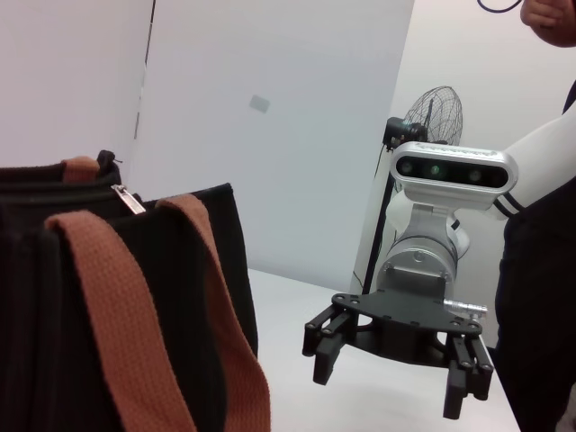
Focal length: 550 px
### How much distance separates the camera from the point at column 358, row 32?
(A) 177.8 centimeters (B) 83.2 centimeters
(B)

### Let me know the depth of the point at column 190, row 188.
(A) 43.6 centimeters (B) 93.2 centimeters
(B)

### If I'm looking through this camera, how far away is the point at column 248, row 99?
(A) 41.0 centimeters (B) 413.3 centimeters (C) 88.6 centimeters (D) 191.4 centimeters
(C)

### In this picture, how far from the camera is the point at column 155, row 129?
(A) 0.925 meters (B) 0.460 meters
(A)

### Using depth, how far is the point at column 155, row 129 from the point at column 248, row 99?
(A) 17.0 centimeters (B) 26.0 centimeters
(A)

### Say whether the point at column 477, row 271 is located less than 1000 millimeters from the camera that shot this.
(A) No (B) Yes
(A)

